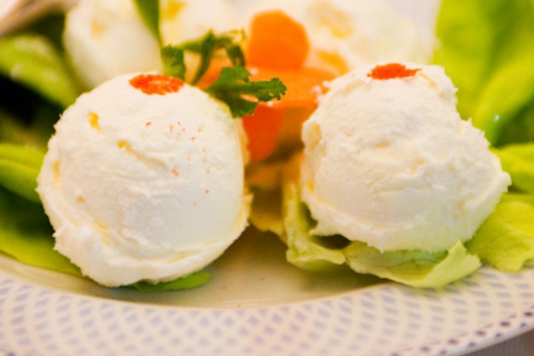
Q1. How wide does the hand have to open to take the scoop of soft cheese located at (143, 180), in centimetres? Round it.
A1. 5 cm

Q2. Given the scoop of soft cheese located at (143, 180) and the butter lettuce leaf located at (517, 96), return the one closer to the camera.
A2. The scoop of soft cheese

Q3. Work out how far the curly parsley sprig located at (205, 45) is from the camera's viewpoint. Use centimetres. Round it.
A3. 29 cm

